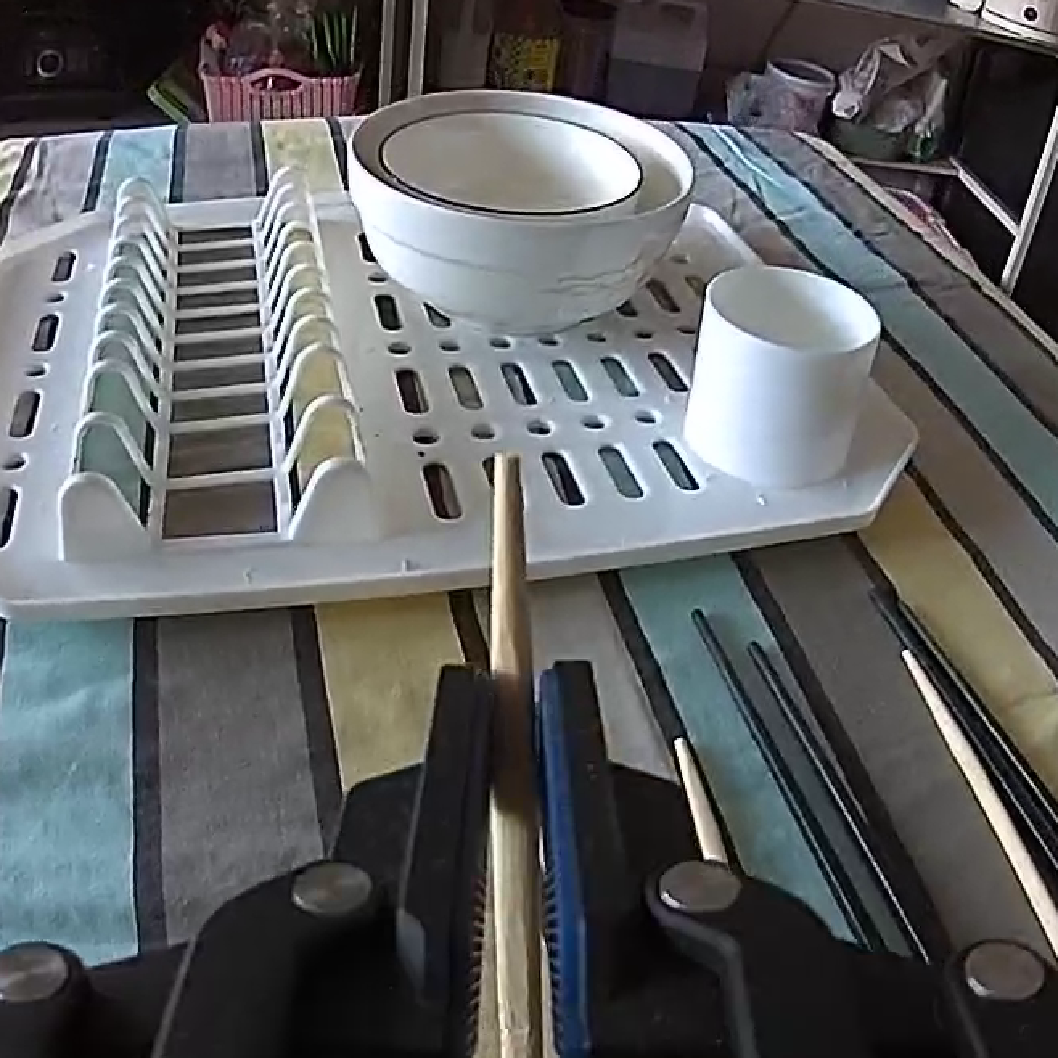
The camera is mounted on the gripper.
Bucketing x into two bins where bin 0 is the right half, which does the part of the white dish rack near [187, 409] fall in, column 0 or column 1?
Column 1.

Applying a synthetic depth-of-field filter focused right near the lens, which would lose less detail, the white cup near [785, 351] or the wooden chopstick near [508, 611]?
The wooden chopstick.

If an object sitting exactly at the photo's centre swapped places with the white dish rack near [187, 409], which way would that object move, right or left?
Left.

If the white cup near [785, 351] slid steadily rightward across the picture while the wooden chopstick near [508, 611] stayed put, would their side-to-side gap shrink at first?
No.

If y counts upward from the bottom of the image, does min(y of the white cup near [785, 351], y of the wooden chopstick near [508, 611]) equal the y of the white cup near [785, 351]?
No.

